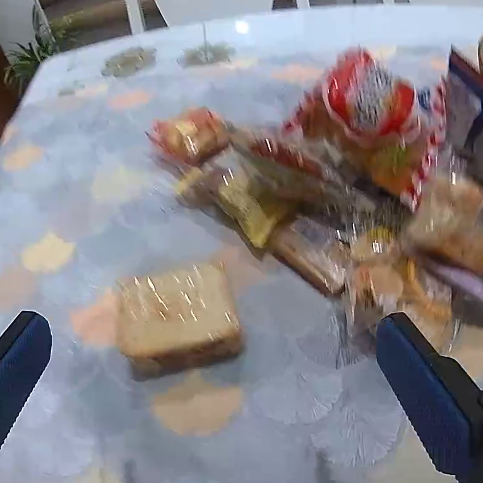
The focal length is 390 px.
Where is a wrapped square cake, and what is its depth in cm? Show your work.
Position in the image: (177, 318)
Endpoints: (114, 335), (235, 306)
Size in the image = √((235 − 114)² + (335 − 306)²) = 124 px
Physical size ≈ 8.1 cm
Depth = focal length × physical size / size in the image = 390 × 8.1 / 124 = 25.5 cm
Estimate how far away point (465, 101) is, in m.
0.248
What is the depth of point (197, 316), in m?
0.238
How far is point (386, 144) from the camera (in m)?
0.245
